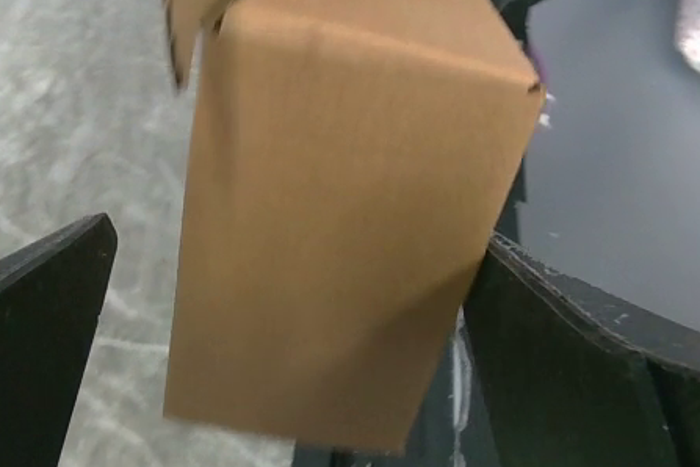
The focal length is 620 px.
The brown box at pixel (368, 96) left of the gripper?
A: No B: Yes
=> A
